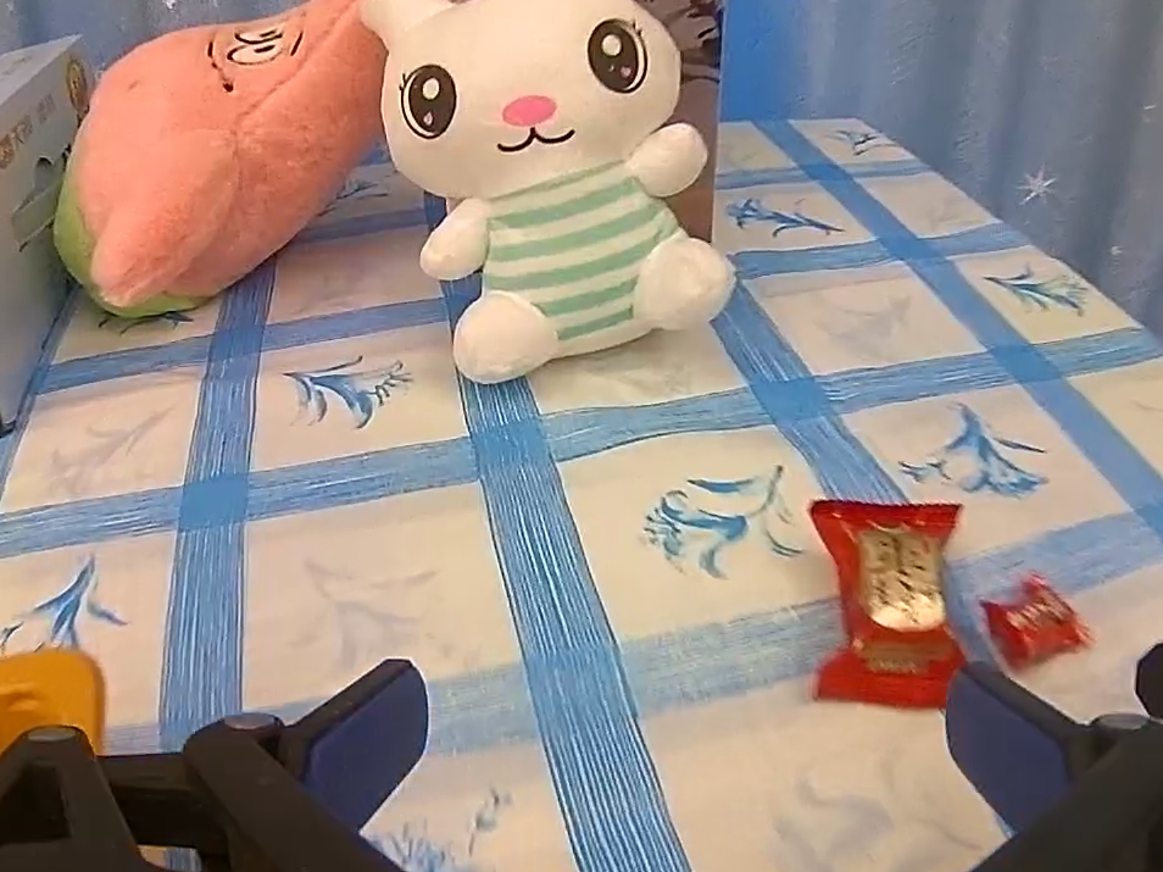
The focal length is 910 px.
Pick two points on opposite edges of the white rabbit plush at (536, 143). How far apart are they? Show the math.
Actual size: about 11.1 cm
Endpoints: (411, 178), (673, 107)
Size in pixels = sqrt((673 - 411)^2 + (178 - 107)^2) = 271 px
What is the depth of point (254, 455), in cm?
33.4
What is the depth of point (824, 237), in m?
0.49
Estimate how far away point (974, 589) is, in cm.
30.2
